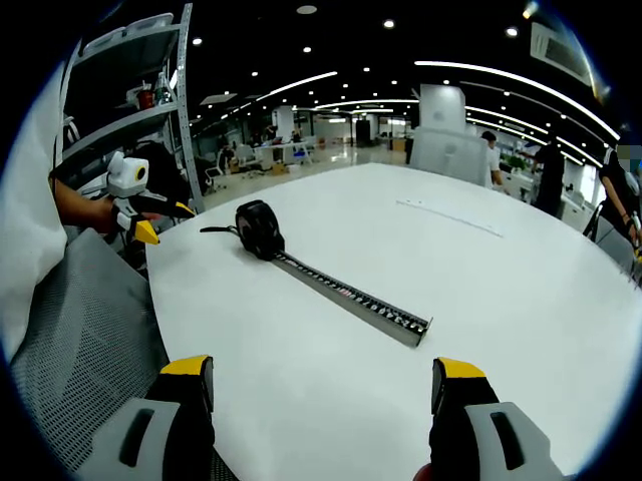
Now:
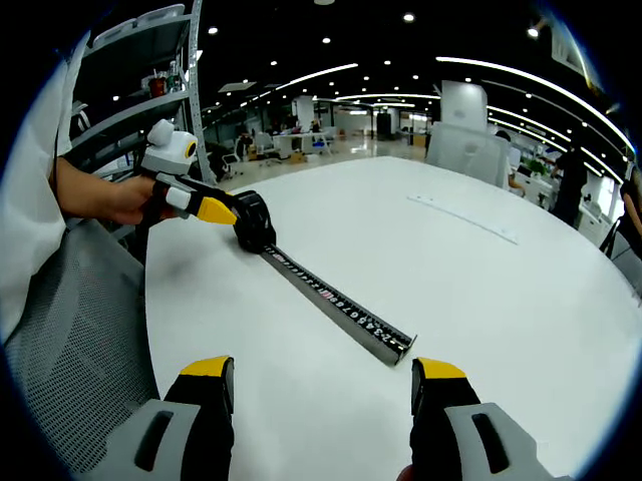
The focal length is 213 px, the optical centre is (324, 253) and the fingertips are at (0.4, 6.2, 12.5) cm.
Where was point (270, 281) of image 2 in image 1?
[284, 284]
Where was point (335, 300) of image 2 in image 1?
[354, 296]
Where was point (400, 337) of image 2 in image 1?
[418, 321]
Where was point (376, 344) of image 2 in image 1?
[397, 330]
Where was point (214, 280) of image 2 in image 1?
[225, 286]
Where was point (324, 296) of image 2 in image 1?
[343, 294]
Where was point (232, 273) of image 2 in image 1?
[243, 279]
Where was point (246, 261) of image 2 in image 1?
[256, 267]
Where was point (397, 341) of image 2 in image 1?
[417, 324]
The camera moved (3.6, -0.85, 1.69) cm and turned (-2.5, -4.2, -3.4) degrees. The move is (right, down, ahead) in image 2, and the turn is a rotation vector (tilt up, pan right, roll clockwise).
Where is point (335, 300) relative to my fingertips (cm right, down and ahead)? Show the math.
In image 1: (354, 296)
Lens distortion: small
With the camera's turn undone = (354, 296) rotated by (2.5, 4.2, 3.4) degrees = (367, 289)
Parallax in x = 367 − 335 = 32 px
Pixels from centre = 367 − 324 = 43 px
Depth = (focal length × move right − pixels from centre × move ahead) ÷ parallax = (213 × 3.6 − 43 × 1.69) ÷ 32 = (766.8 − 72.67) ÷ 32 = 694.13 ÷ 32 = 21.7 cm
Right of the camera = (x − centre x) × depth ÷ focal length = (335 − 324) × 21.7 ÷ 213 = 1.1 cm
Down from the camera = (y − centre y) × depth ÷ focal length = (300 − 253) × 21.7 ÷ 213 = 4.8 cm
From the fingertips = (right, down, depth) − fingertips = (1.1, 4.8, 21.7) − (0.4, 6.2, 12.5) = (0.7, -1.4, 9.2) cm
Between the fingers? no
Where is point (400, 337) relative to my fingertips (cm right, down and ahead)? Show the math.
In image 1: (418, 321)
Lens distortion: too large to triangulate
Depth ≈ 16.9 cm
Right of the camera ≈ 6.7 cm
Down from the camera ≈ 7.4 cm
From the fingertips = (right, down, depth) − fingertips = (6.7, 7.4, 16.9) − (0.4, 6.2, 12.5) = (6.3, 1.2, 4.4) cm
Between the fingers? no
